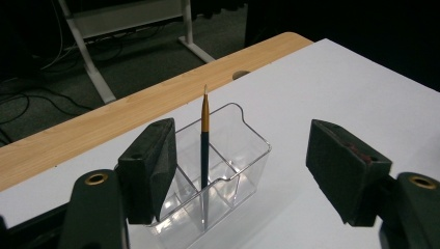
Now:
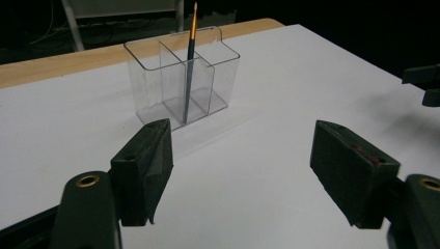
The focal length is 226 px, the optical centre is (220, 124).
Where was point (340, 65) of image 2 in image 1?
[388, 96]
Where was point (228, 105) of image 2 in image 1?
[257, 188]
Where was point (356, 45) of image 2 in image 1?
[394, 47]
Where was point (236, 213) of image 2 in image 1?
out of view
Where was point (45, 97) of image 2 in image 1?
[35, 204]
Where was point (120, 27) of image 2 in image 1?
[129, 38]
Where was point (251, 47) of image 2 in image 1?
[275, 83]
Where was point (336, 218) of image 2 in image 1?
out of view
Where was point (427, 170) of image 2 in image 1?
out of view
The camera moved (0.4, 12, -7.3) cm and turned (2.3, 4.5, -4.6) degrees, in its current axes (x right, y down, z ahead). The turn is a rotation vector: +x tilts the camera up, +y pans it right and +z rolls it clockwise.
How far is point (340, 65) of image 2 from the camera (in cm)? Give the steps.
In image 1: (388, 96)
Lens distortion: small
Without the rotation = (388, 96) rotated by (-2.3, -4.5, 4.6) degrees = (363, 118)
Disparity in y = 118 − 65 = 53 px
Pixels from centre = 118 − 124 = -6 px
Depth = (focal length × move down − pixels from centre × move ahead) / disparity = (226 × 12 − (-6) × (-7.3)) / 53 = (2712 − 43.8) / 53 = 2668.2 / 53 = 50.3 cm
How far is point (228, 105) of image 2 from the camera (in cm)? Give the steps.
In image 1: (257, 188)
Lens distortion: small
Without the rotation = (257, 188) rotated by (-2.3, -4.5, 4.6) degrees = (234, 199)
Disparity in y = 199 − 105 = 94 px
Pixels from centre = 199 − 124 = 75 px
Depth = (focal length × move down − pixels from centre × move ahead) / disparity = (226 × 12 − 75 × (-7.3)) / 94 = (2712 − (-547.5)) / 94 = 3259.5 / 94 = 34.7 cm
